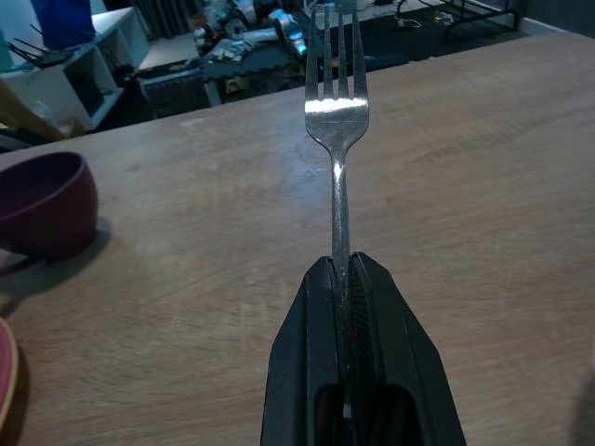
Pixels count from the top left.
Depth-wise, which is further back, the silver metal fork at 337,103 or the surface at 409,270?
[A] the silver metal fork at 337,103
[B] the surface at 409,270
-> B
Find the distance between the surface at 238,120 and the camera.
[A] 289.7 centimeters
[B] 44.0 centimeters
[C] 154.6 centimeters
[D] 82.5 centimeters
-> B
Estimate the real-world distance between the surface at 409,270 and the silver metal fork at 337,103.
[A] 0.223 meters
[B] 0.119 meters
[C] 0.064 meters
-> B
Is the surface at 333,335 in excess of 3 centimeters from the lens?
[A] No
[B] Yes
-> B
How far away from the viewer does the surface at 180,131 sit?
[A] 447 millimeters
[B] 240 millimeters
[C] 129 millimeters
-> A
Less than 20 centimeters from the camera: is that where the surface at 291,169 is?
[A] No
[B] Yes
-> A
